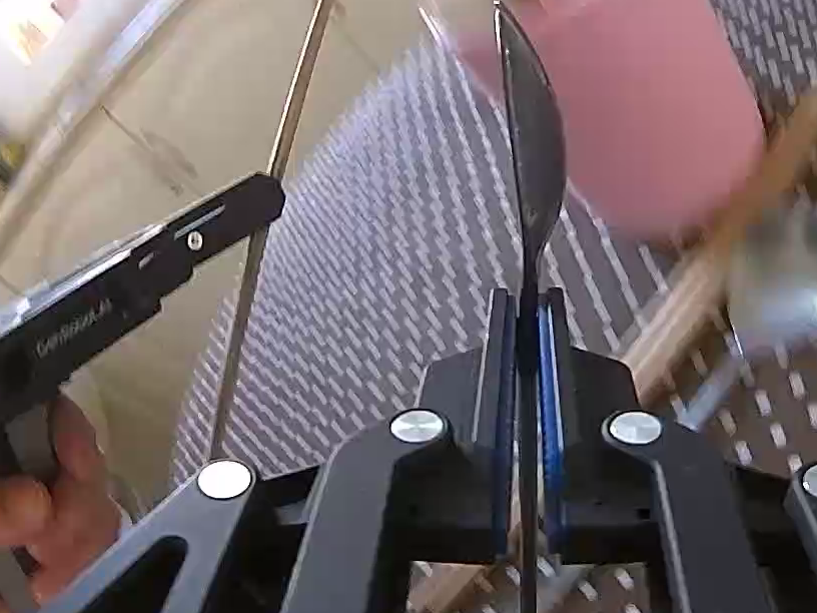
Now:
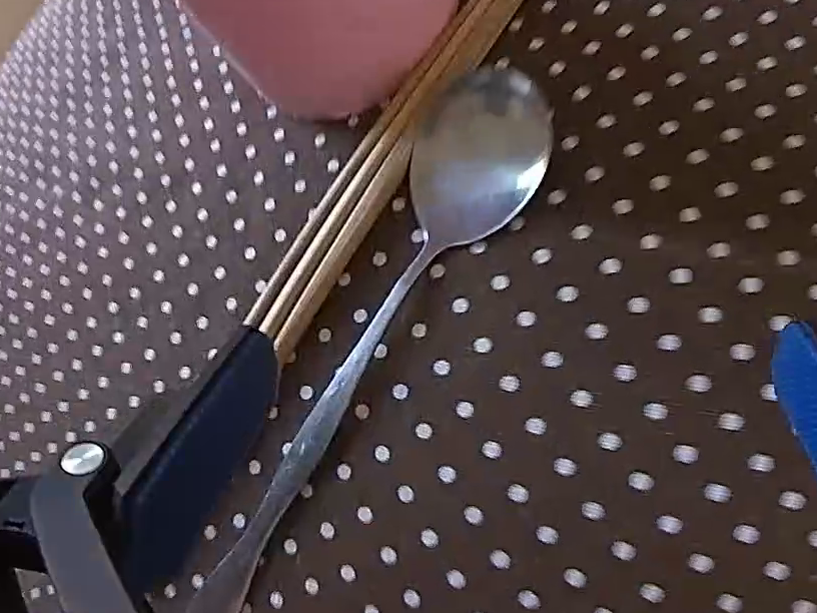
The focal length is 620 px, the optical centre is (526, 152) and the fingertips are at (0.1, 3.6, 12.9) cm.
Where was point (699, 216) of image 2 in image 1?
out of view
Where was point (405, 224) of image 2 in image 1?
[723, 336]
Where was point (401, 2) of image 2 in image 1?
[720, 145]
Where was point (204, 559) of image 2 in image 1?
[499, 594]
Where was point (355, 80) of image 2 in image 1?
[683, 210]
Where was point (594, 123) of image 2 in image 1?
out of view
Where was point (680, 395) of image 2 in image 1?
out of view
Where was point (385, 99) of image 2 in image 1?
[704, 222]
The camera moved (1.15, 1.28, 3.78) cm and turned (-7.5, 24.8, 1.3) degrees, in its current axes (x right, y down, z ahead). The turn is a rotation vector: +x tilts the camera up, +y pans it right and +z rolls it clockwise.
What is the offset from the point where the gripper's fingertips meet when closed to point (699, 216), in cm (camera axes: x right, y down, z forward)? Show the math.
Match in image 1: out of view, so can't triangulate
Estimated depth ≈ 15.1 cm
Right of the camera = (x - centre x) * depth / focal length = (699 - 526) * 15.1 / 620 = 4.2 cm
Down from the camera = (y - centre y) * depth / focal length = (216 - 152) * 15.1 / 620 = 1.6 cm
Offset = (right, down, depth) - fingertips = (4.2, 1.6, 15.1) - (0.1, 3.6, 12.9) = (4.1, -2.0, 2.2) cm
Would the fingertips close on that exact spot? no
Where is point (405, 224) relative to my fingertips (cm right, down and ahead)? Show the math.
Match in image 1: (723, 336)
Lens distortion: too large to triangulate
Estimated depth ≈ 16.7 cm
Right of the camera = (x - centre x) * depth / focal length = (405 - 526) * 16.7 / 620 = -3.3 cm
Down from the camera = (y - centre y) * depth / focal length = (224 - 152) * 16.7 / 620 = 1.9 cm
Offset = (right, down, depth) - fingertips = (-3.3, 1.9, 16.7) - (0.1, 3.6, 12.9) = (-3.4, -1.7, 3.8) cm
Would the fingertips close on that exact spot? no
